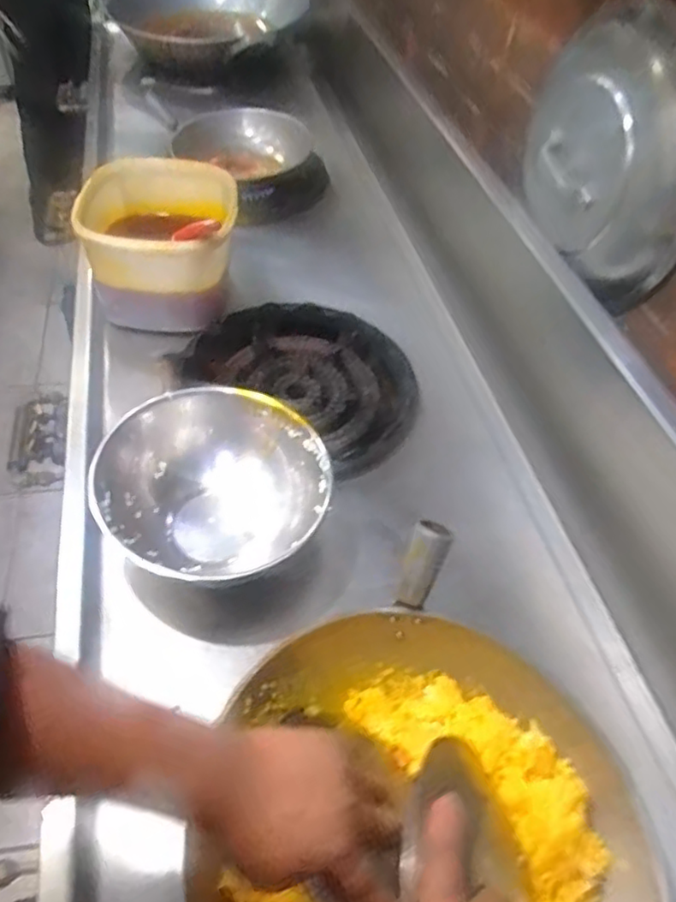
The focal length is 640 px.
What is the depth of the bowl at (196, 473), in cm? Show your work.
Endpoints: (86, 485), (334, 485)
Real size ≈ 28.4 cm
Size in pixels = 334 - 86 = 248 px
Distance from the camera = focal length * real size / size in pixels = 640 * 28.4 / 248 = 73.3 cm
